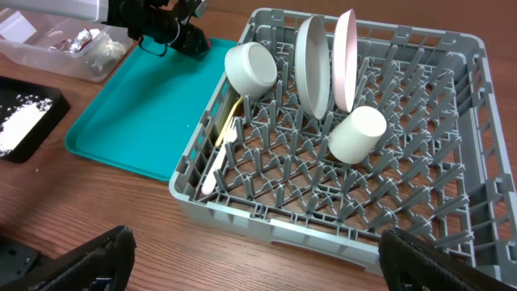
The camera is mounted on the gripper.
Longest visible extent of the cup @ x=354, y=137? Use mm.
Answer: 102
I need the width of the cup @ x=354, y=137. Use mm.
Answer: 62
